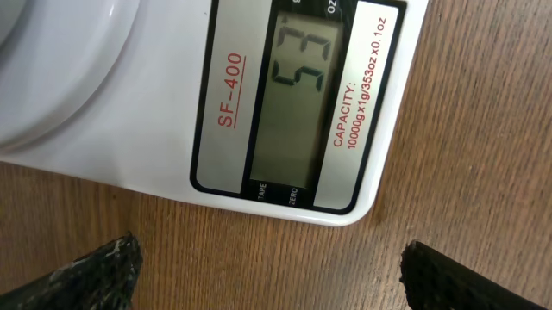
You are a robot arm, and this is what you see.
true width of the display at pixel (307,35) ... 2.0 cm
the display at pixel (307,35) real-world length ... 5.2 cm
